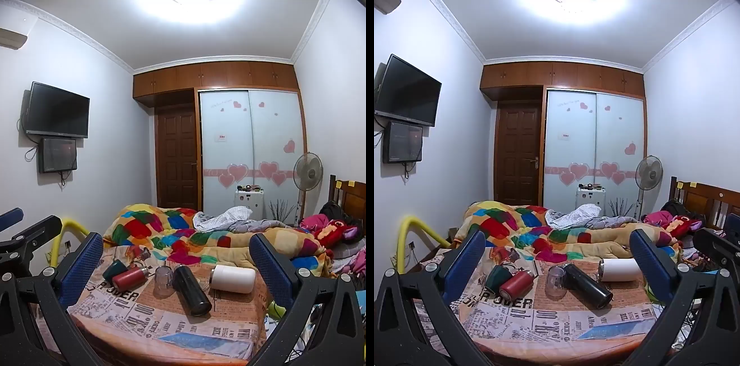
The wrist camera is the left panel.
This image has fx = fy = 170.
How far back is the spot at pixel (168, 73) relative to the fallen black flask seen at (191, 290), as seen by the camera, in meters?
1.91
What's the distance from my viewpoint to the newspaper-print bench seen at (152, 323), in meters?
0.36
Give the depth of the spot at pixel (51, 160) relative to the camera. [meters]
1.14
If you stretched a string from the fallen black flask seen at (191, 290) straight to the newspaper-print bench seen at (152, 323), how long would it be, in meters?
0.15
